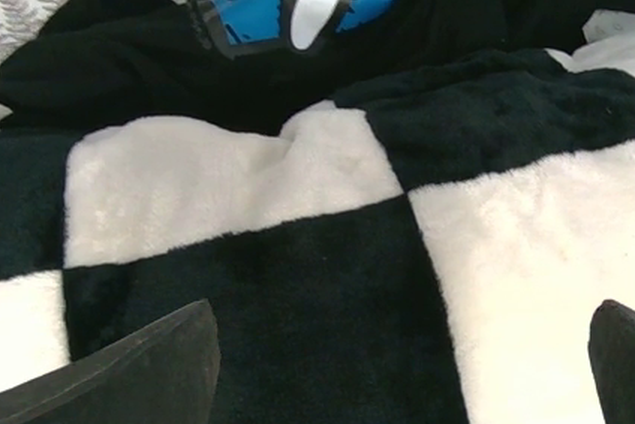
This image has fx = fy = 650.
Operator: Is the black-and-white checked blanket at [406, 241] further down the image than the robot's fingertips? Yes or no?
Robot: No
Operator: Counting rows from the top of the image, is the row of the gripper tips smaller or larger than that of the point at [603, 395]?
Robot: Smaller
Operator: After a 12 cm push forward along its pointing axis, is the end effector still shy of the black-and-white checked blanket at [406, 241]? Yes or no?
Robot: No
